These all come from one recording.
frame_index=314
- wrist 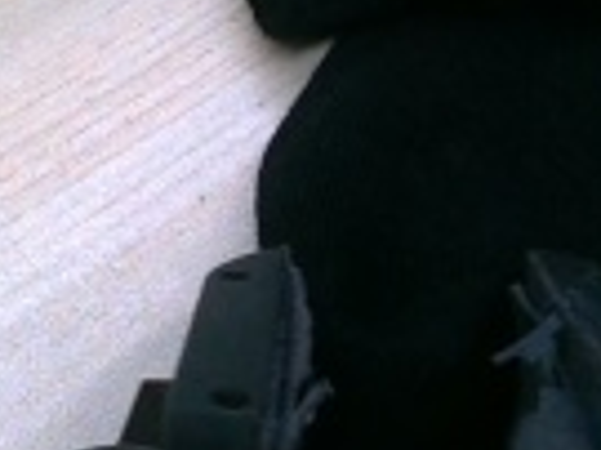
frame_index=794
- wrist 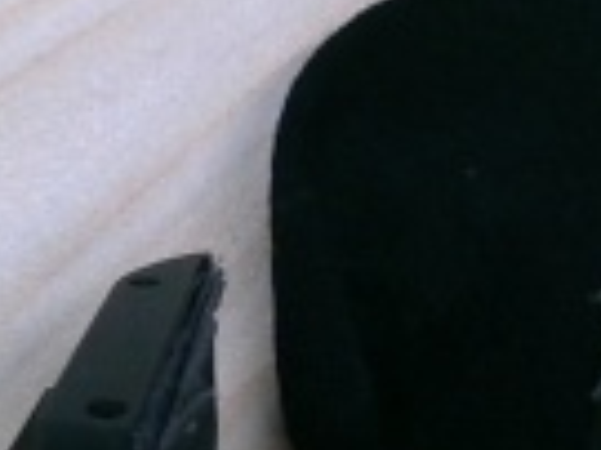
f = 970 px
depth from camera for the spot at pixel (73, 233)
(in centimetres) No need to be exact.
13

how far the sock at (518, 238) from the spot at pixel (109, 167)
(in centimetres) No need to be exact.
6

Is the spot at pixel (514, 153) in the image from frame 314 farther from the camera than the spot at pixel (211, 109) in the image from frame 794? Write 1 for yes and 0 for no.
0

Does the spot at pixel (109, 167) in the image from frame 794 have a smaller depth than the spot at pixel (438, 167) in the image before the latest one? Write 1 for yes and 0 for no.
0

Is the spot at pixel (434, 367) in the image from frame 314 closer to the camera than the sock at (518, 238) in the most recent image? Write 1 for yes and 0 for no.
1

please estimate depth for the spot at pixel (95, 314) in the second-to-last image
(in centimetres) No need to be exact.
12

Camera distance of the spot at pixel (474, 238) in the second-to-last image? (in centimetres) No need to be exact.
11

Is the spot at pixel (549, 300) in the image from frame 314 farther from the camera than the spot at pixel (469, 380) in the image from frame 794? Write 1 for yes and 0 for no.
0

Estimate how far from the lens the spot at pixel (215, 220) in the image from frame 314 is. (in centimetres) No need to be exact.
12

